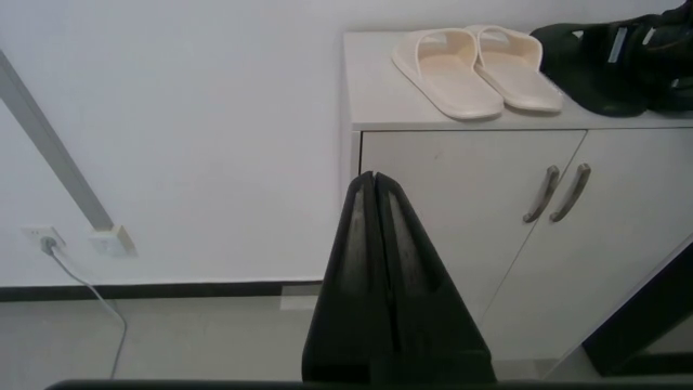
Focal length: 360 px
- What's the z-distance of the spot at (592, 233) from the camera, in inches? Round it.
= 18
- What's the z-distance of the cabinet at (455, 185) from the camera, in inches? Round it.
= 15
- What's the z-distance of the spot at (309, 70) from the camera, in inches? Round it.
= 21
